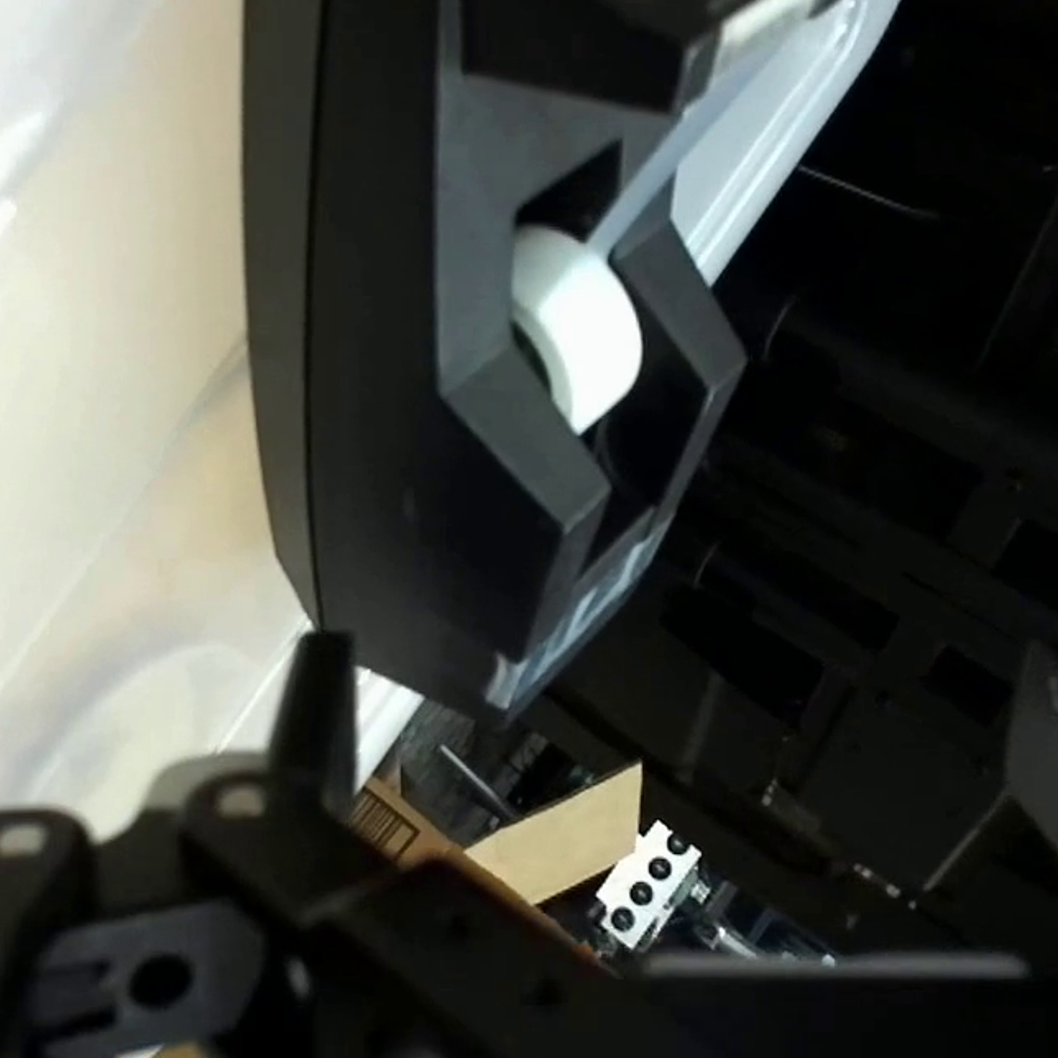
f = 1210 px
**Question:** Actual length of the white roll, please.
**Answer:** approximately 0.035 m

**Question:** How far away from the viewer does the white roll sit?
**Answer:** approximately 0.195 m

